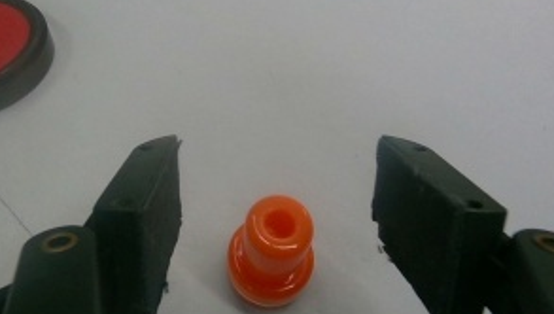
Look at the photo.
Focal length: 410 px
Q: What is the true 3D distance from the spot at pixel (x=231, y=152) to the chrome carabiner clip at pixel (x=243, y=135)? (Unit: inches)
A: No chrome carabiner clip visible
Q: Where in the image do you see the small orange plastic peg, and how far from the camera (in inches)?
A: (x=271, y=252), 4.0 inches
